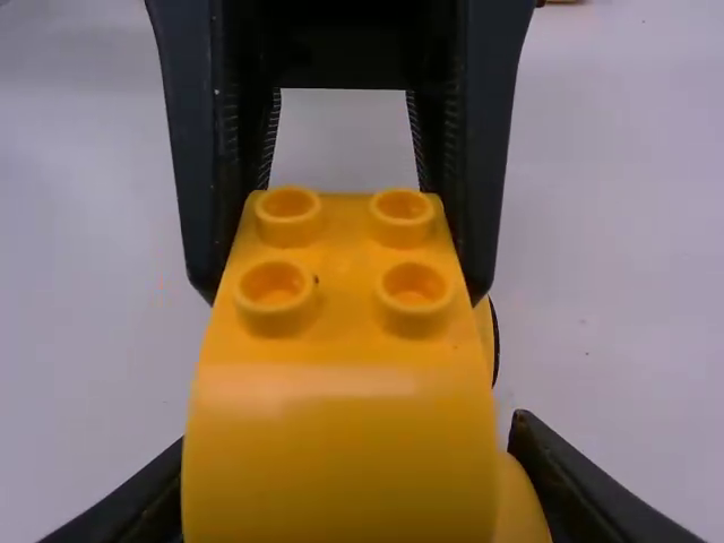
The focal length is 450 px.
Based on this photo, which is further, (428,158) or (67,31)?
(67,31)

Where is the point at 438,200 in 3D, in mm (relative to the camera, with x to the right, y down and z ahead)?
(12, -12, 70)

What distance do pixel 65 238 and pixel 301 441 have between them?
155 millimetres

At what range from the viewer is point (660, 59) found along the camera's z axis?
278 mm

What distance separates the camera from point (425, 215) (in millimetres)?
64

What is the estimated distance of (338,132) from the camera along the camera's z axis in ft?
0.70

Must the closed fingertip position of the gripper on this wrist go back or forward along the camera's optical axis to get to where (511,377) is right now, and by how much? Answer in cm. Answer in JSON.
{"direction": "forward", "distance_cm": 2.8}

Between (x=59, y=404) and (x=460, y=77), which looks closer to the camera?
(x=460, y=77)

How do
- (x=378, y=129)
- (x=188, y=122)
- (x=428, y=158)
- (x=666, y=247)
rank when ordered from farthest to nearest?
(x=378, y=129) → (x=666, y=247) → (x=428, y=158) → (x=188, y=122)

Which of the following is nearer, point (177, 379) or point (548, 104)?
point (177, 379)

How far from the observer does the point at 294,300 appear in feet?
0.17

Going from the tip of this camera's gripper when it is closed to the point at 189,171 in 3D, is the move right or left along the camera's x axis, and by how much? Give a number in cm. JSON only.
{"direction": "left", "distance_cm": 2.5}

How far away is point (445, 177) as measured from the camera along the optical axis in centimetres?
6.8

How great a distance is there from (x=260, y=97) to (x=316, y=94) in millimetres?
160

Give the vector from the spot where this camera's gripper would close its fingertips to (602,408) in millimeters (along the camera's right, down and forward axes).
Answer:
(62, 0, 21)

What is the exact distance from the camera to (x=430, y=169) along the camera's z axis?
8.6 centimetres

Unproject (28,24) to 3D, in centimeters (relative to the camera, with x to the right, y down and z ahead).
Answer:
(-23.7, -17.9, 31.2)

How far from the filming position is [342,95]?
240 mm

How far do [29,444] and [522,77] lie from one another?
0.915ft

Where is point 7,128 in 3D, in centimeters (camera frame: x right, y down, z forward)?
(-17.3, -7.2, 21.3)

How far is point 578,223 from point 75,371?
6.86 inches

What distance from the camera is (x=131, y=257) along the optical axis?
6.02 inches

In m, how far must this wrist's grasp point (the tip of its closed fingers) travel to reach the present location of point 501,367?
0.05

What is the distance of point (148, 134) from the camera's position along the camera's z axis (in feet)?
0.69

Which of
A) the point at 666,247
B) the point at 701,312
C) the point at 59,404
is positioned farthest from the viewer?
the point at 666,247

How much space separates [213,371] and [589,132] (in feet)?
0.73

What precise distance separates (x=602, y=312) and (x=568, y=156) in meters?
0.09
